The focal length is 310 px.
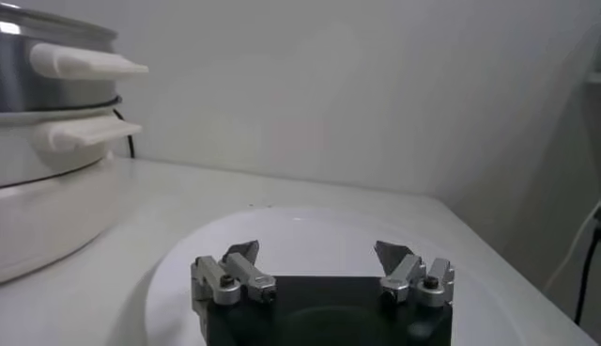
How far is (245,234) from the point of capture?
14.35 inches

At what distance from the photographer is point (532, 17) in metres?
0.53

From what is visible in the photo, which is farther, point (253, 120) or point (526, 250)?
point (526, 250)

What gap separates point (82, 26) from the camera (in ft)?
0.88

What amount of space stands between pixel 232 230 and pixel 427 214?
0.36m

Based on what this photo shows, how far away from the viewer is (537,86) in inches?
22.26

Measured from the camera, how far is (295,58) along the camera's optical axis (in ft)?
1.84

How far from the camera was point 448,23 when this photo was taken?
1.749 ft

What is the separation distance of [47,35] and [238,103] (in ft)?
1.16

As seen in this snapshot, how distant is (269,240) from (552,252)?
67.0 centimetres

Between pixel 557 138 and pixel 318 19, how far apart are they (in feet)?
1.69

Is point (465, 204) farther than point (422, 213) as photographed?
Yes

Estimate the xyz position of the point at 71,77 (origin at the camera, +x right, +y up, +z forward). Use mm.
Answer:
(-187, 78, 245)

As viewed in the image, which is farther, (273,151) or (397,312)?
(273,151)

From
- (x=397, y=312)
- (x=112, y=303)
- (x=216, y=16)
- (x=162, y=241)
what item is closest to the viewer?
(x=397, y=312)

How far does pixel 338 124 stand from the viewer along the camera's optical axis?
595 mm

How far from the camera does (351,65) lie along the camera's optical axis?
0.56 m

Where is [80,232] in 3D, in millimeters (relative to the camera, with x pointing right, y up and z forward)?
(-226, -59, 307)

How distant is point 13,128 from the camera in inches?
9.29

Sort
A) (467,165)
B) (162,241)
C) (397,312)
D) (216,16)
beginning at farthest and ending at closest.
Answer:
1. (467,165)
2. (216,16)
3. (162,241)
4. (397,312)

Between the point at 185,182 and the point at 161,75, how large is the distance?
0.21 metres

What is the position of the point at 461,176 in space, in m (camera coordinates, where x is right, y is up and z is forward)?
(0.321, -0.004, 0.624)

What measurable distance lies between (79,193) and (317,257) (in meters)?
0.26
